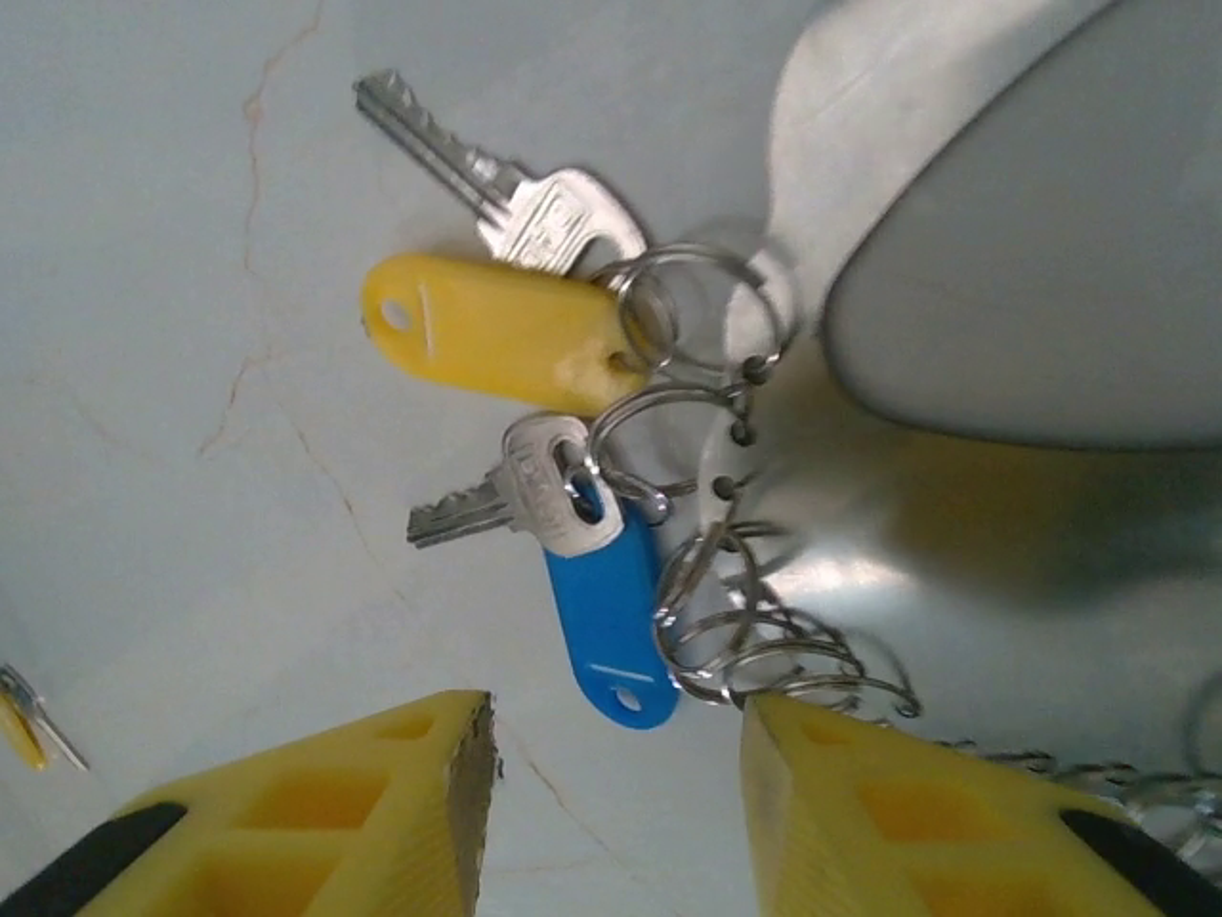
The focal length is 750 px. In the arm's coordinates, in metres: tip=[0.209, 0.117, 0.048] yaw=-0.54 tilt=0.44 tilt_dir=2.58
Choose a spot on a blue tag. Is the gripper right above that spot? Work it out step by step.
Blue tag: at (604, 591)
Where the gripper would land: (707, 582)
Offset right in the image ~ -0.017 m
Offset up in the image ~ -0.005 m
Image right, in the arm's axes = (cos(yaw), sin(yaw)) = (cos(-0.54), sin(-0.54)) = (0.858, -0.514)
Image up, in the arm's axes = (-sin(yaw), cos(yaw)) = (0.514, 0.858)
Move = offset right * image right + offset up * image up = -0.017 * (0.858, -0.514) + (-0.005) * (0.514, 0.858) = (-0.017, 0.004) m
Target = tip + move = (0.209, 0.117) + (-0.017, 0.004) = (0.192, 0.121) m
Distance to move = sqrt((-0.017)**2 + 0.004**2) = 0.017 m
Lined up (within 0.02 m)? 0.017 < 0.02, so yes
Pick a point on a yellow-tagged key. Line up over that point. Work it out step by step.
Yellow-tagged key: at (493, 329)
Where the gripper would land: (707, 582)
Offset right in the image ~ -0.034 m
Offset up in the image ~ 0.039 m
Image right, in the arm's axes = (cos(yaw), sin(yaw)) = (cos(-0.54), sin(-0.54)) = (0.858, -0.514)
Image up, in the arm's axes = (-sin(yaw), cos(yaw)) = (0.514, 0.858)
Move = offset right * image right + offset up * image up = -0.034 * (0.858, -0.514) + 0.039 * (0.514, 0.858) = (-0.009, 0.051) m
Target = tip + move = (0.209, 0.117) + (-0.009, 0.051) = (0.200, 0.168) m
Distance to move = sqrt((-0.009)**2 + 0.051**2) = 0.052 m
Lined up before the move (within 0.02 m)? 0.052 >= 0.02, so no
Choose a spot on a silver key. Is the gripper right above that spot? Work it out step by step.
Silver key: at (537, 224)
Where the gripper would land: (707, 582)
Offset right in the image ~ -0.029 m
Offset up in the image ~ 0.054 m
Image right, in the arm's axes = (cos(yaw), sin(yaw)) = (cos(-0.54), sin(-0.54)) = (0.858, -0.514)
Image up, in the arm's axes = (-sin(yaw), cos(yaw)) = (0.514, 0.858)
Move = offset right * image right + offset up * image up = -0.029 * (0.858, -0.514) + 0.054 * (0.514, 0.858) = (0.003, 0.061) m
Target = tip + move = (0.209, 0.117) + (0.003, 0.061) = (0.212, 0.178) m
Distance to move = sqrt(0.003**2 + 0.061**2) = 0.061 m
Lined up (within 0.02 m)? 0.061 >= 0.02, so no
